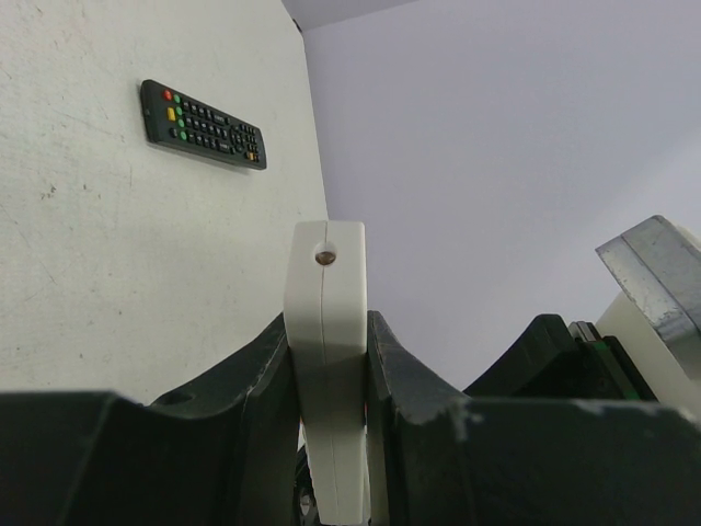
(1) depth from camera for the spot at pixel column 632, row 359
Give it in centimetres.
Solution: 17.0 cm
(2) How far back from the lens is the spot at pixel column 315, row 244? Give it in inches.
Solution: 4.4 in
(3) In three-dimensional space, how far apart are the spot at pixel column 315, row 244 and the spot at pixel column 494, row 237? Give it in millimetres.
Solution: 744 mm
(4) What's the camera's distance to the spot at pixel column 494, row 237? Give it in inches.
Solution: 31.4 in
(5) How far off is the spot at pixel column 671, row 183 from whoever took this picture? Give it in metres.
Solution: 0.731 m
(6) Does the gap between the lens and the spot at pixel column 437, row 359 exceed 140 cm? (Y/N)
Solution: N
